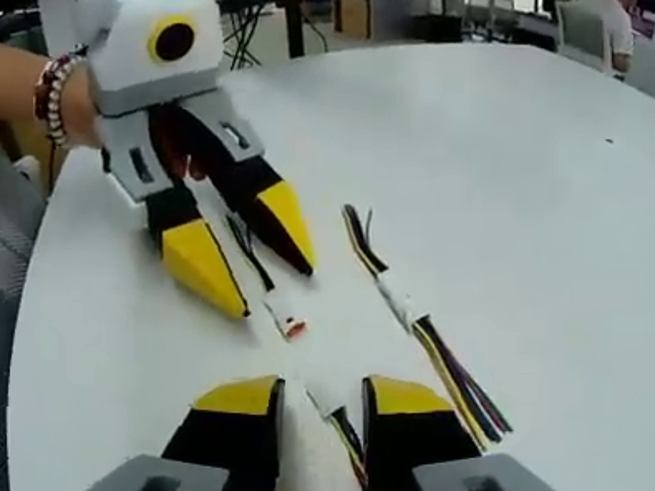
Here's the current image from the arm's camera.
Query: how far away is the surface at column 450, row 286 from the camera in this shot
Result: 176 mm
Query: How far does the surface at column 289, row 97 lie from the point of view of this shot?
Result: 410 mm
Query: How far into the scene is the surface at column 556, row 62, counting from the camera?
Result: 665 mm
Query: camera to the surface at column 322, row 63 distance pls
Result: 546 mm
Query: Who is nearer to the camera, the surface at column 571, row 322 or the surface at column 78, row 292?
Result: the surface at column 571, row 322
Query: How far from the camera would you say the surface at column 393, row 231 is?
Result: 211 mm
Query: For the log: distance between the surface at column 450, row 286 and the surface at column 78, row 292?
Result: 221 mm
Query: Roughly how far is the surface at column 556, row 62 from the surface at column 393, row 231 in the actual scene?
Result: 844 mm
